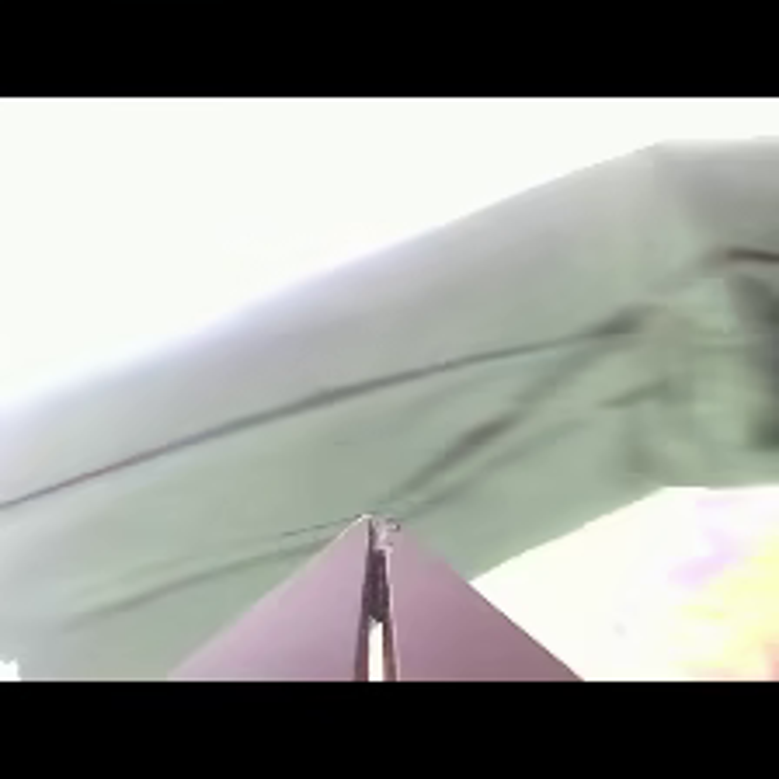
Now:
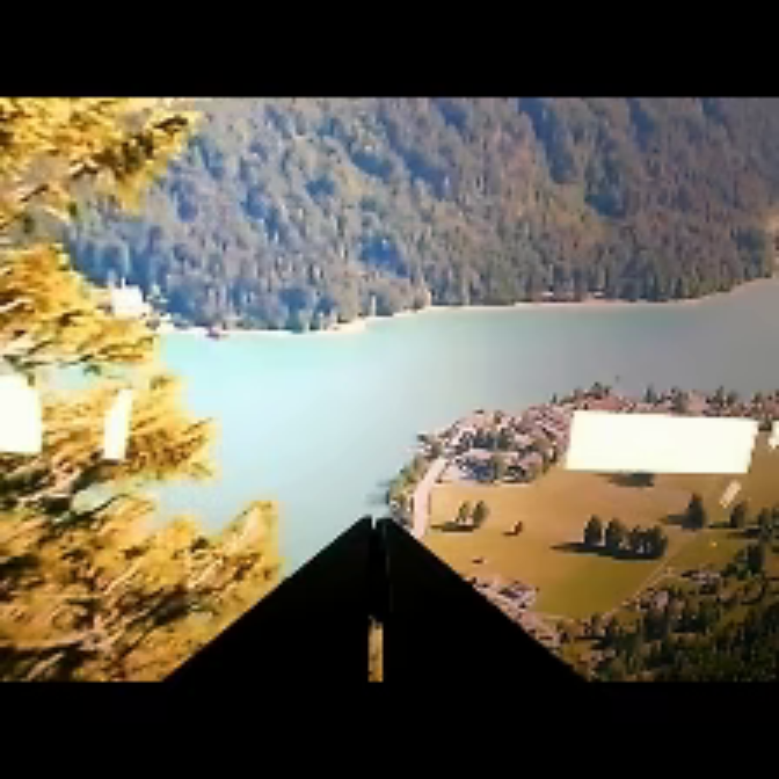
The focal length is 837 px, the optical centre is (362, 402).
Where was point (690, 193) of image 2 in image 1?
out of view
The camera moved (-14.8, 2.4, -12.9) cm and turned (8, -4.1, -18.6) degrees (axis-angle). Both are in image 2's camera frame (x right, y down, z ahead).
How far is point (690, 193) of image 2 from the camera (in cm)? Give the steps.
In image 1: out of view, so can't triangulate
Depth ≈ 22.0 cm
